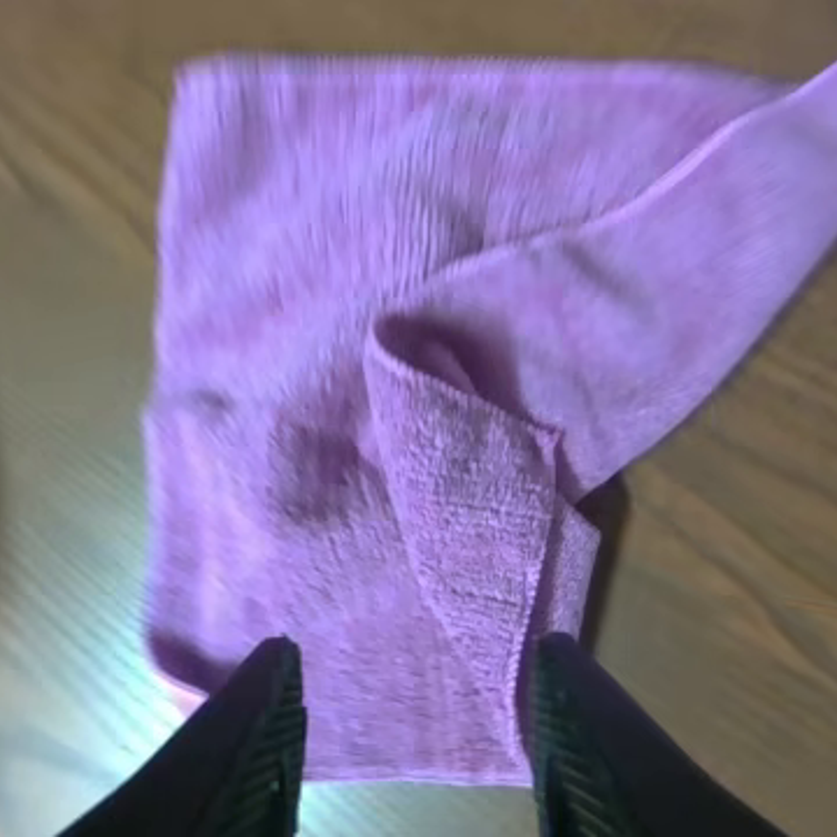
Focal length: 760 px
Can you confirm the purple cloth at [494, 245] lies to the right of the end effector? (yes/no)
yes
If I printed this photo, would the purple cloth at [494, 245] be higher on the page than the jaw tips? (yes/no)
yes
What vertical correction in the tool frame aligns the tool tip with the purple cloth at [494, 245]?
up: 14 mm
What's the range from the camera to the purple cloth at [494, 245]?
approx. 271 mm
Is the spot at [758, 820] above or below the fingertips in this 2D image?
below
